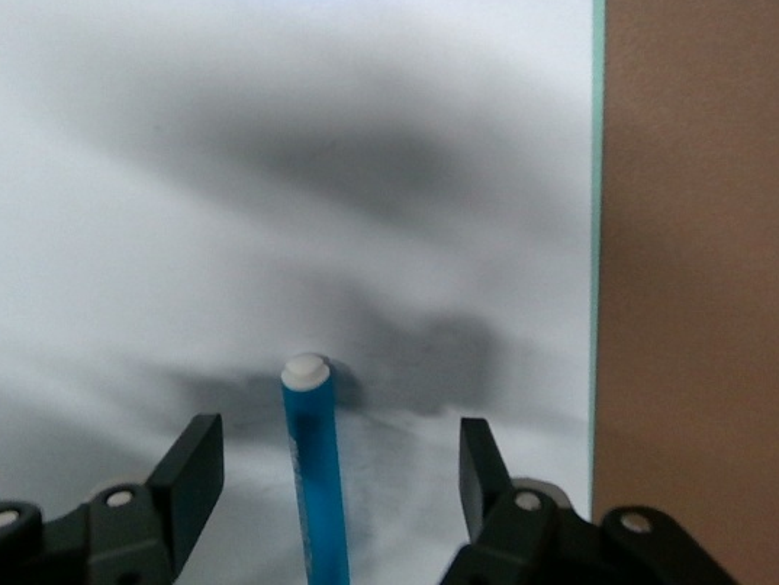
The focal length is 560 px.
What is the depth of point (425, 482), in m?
0.197
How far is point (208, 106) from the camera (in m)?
0.161
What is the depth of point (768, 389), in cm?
18.9
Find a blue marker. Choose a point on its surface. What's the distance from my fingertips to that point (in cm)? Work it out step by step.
Where the fingertips would meet: pixel (345, 443), depth ~ 16.4 cm
Blue marker: pixel (306, 378), depth ~ 17.6 cm
Forward = object depth - fingertip depth = 17.6 - 16.4 = 1.2 cm
Right of the fingertips ~ -1.3 cm
Down from the fingertips ~ -1.6 cm
Distance = sqrt(forward**2 + right**2 + down**2) = sqrt(1.2**2 + (-1.3)**2 + (-1.6)**2) = 2.4 cm
